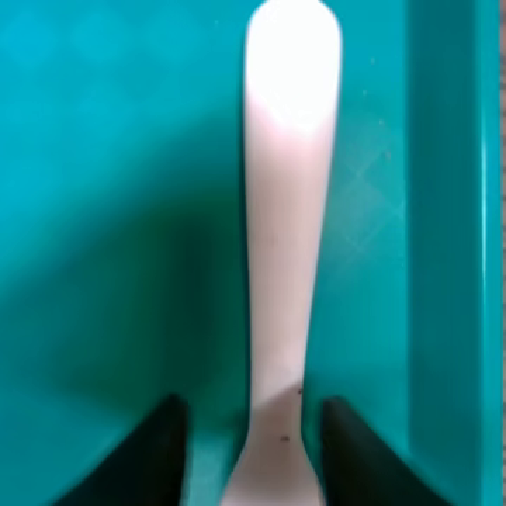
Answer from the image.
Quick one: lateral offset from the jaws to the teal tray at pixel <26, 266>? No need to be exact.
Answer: 0.06 meters to the left
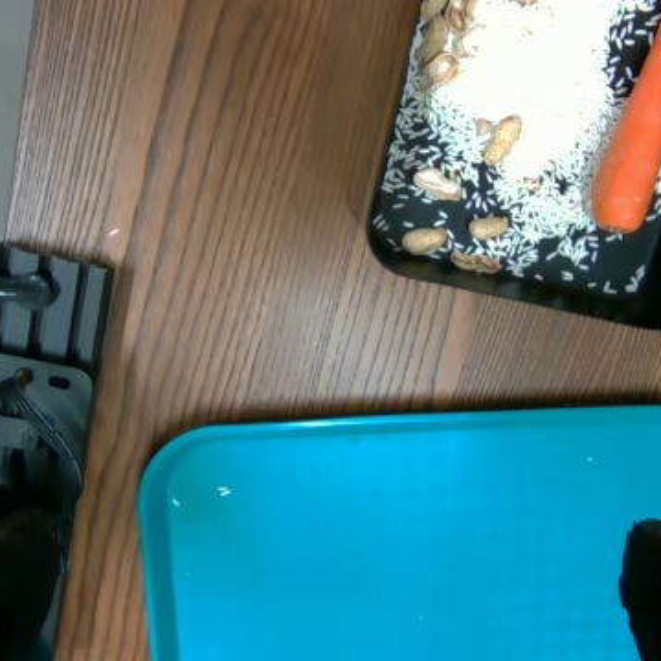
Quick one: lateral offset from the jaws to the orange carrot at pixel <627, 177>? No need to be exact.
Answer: 0.15 meters to the right
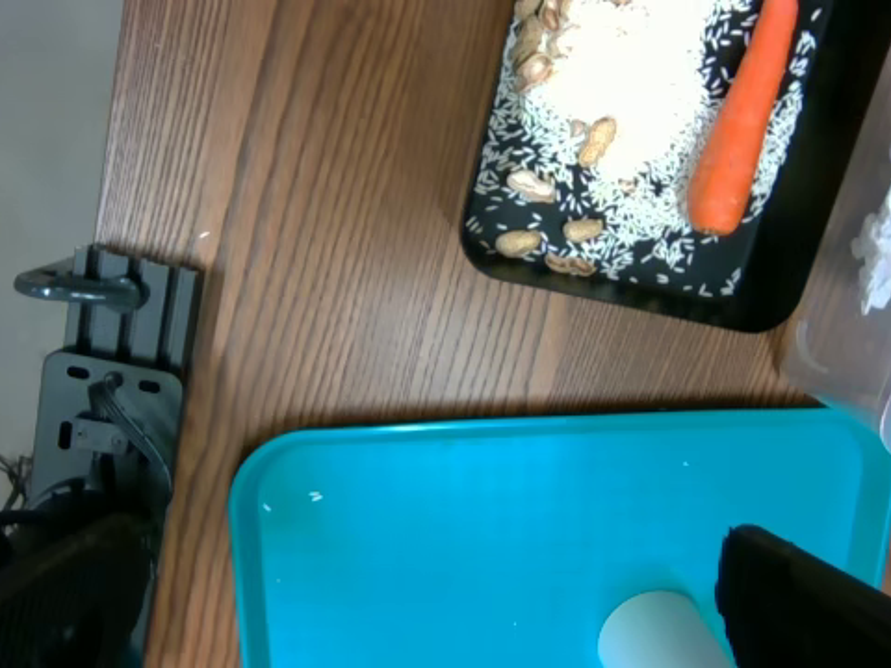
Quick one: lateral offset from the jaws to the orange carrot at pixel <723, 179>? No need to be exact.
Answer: 0.15 meters to the right
